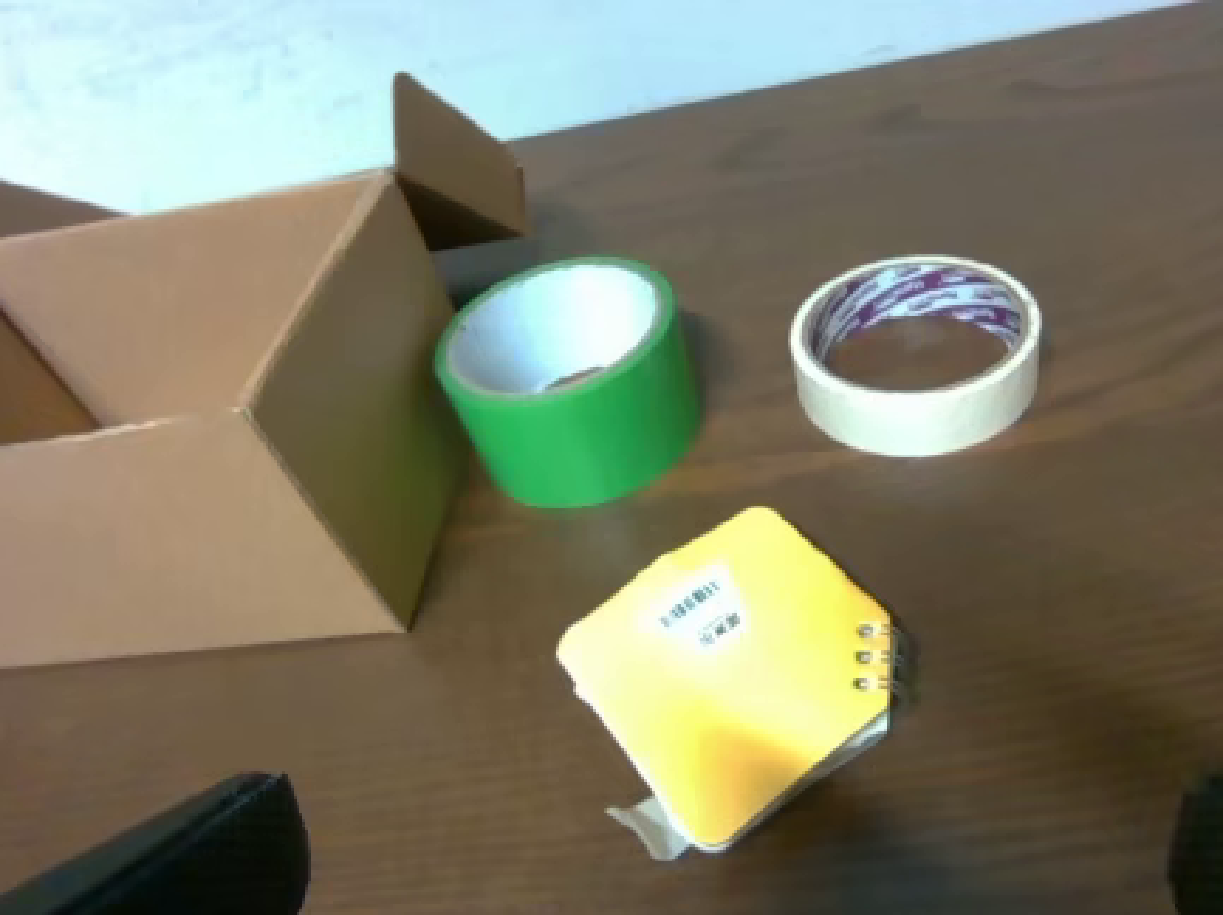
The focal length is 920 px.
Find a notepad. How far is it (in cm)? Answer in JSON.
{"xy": [730, 662], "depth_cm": 25.1}
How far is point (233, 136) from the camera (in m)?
0.577
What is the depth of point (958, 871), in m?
0.220
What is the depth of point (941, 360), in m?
0.356
